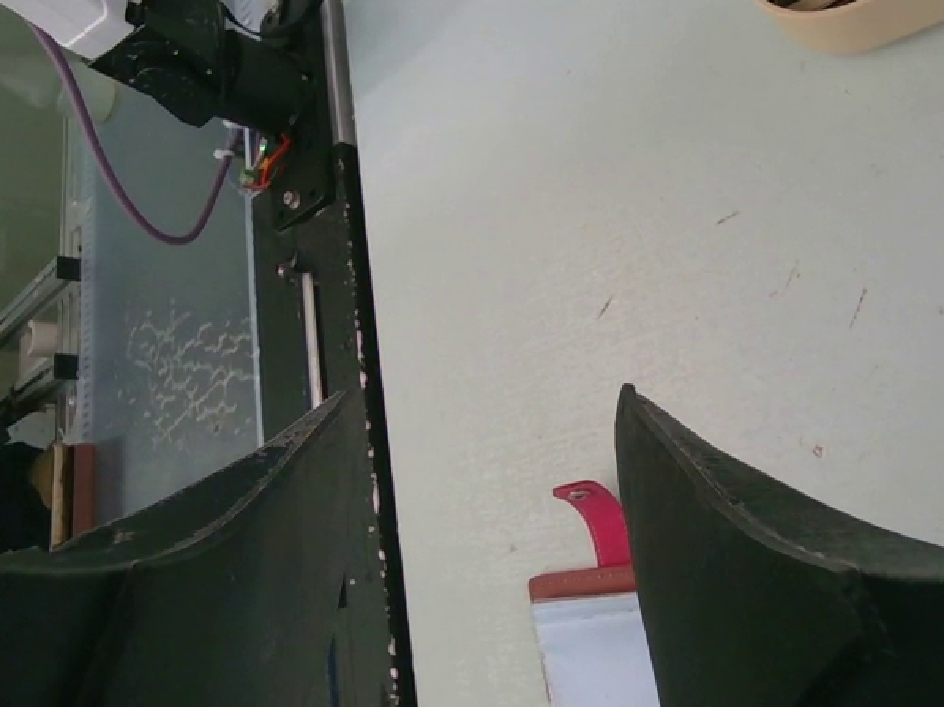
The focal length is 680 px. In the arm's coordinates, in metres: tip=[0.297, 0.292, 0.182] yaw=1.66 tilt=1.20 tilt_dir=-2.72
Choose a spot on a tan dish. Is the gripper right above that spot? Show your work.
Tan dish: pixel (845, 29)
Where the gripper would land: (756, 427)
Error right in the picture ≈ 0.054 m
Error up in the picture ≈ 0.143 m
Picture right, in the arm's axes = (cos(yaw), sin(yaw)) = (cos(1.66), sin(1.66)) = (-0.089, 0.996)
Picture up, in the arm's axes = (-sin(yaw), cos(yaw)) = (-0.996, -0.089)
Move = error right × picture right + error up × picture up = 0.054 × (-0.089, 0.996) + 0.143 × (-0.996, -0.089) = (-0.147, 0.041) m
Target = tip + move = (0.297, 0.292) + (-0.147, 0.041) = (0.150, 0.333) m
Distance to move = √((-0.147)² + 0.041²) = 0.153 m
Lined up (within 0.02 m)? 0.153 ≥ 0.02, so no
